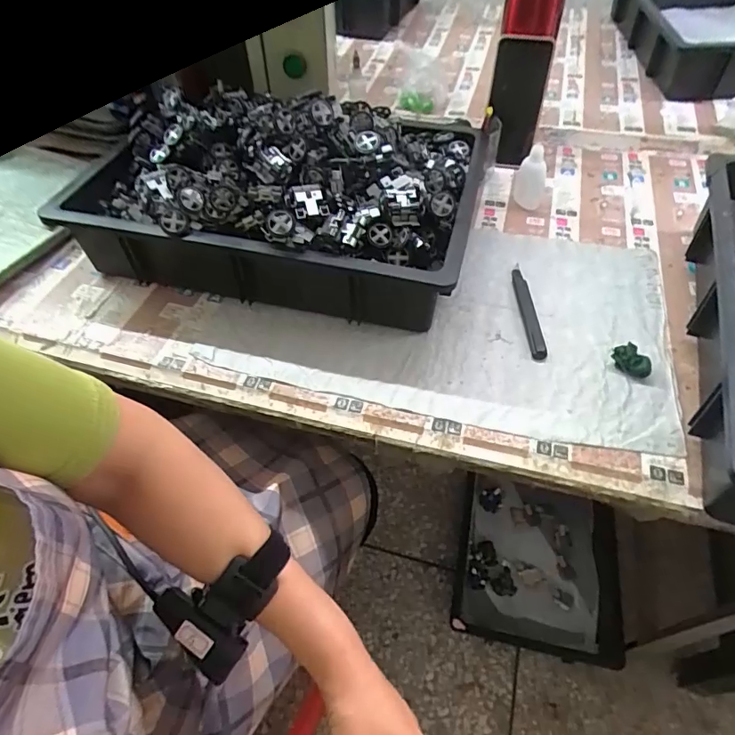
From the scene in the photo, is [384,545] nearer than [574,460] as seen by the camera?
No

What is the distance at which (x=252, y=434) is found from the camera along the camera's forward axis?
0.601 metres

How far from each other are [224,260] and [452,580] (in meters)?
0.845

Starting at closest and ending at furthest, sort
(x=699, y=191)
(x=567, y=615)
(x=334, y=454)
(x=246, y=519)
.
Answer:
(x=246, y=519) < (x=334, y=454) < (x=699, y=191) < (x=567, y=615)

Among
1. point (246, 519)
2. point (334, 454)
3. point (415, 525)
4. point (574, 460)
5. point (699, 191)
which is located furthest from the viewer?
point (415, 525)

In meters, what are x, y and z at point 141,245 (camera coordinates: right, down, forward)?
(-0.240, -0.130, 0.534)

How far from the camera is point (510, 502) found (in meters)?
1.127

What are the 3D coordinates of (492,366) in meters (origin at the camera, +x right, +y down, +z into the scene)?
(0.128, -0.001, 0.517)

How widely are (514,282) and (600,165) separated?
0.299 meters

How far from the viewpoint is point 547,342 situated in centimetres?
53.1

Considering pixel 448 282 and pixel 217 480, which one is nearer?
pixel 217 480

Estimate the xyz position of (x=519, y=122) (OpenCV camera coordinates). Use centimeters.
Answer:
(25.7, -41.6, 85.5)

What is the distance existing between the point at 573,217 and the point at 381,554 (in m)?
0.774

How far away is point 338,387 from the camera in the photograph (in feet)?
1.645

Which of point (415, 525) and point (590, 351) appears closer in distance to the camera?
point (590, 351)

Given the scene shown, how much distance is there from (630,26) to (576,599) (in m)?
1.142

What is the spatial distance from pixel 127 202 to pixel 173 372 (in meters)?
0.204

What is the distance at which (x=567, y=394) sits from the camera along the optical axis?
1.605ft

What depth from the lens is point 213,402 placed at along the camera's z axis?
0.508 meters

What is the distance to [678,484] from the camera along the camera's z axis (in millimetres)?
432

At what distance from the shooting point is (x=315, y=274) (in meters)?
0.497

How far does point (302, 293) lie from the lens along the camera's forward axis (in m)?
0.527

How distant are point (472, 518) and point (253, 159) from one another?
886mm
